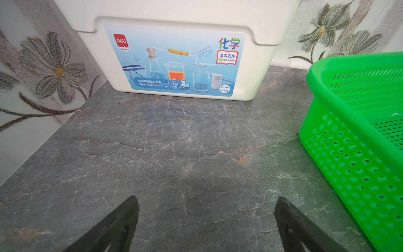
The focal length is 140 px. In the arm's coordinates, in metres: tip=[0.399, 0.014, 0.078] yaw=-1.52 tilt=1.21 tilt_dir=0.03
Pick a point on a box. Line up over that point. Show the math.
Box: pixel (174, 61)
Spot straight below the gripper: (201, 224)
Offset right in the image ≈ -0.042 m
Offset up in the image ≈ 0.176 m
Image right, in the arm's axes = (cos(yaw), sin(yaw)) = (cos(-1.52), sin(-1.52)) = (0.051, -0.999)
Image up, in the arm's axes = (-sin(yaw), cos(yaw)) = (0.999, 0.051)
Move = offset right × image right + offset up × image up = -0.042 × (0.051, -0.999) + 0.176 × (0.999, 0.051) = (0.174, 0.051) m
Target = tip + move = (0.399, 0.014) + (0.174, 0.051) = (0.573, 0.065) m
Distance to move = √(0.174² + 0.051²) = 0.181 m
Lined up before the move (within 0.02 m)? 0.181 ≥ 0.02, so no
